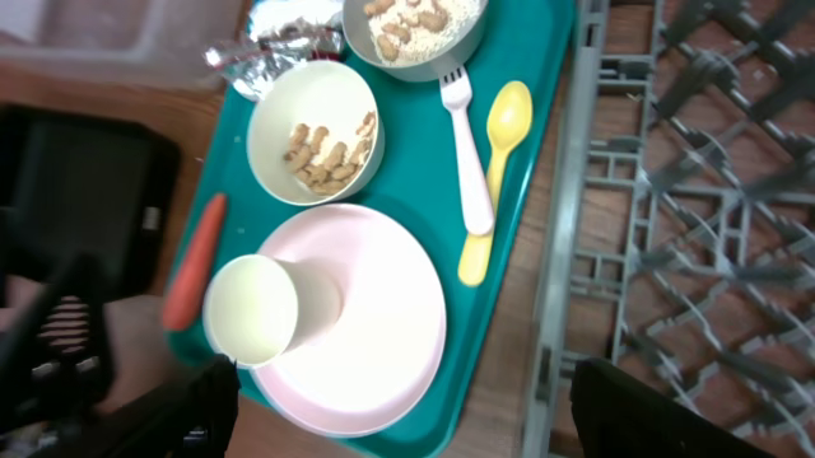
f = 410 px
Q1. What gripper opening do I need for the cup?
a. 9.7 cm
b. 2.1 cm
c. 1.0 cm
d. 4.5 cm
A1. a. 9.7 cm

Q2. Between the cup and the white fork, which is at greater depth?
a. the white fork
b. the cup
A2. a. the white fork

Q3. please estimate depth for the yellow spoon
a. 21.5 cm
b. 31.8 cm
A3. b. 31.8 cm

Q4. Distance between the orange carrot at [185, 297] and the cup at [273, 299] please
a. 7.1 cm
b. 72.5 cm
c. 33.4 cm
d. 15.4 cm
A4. d. 15.4 cm

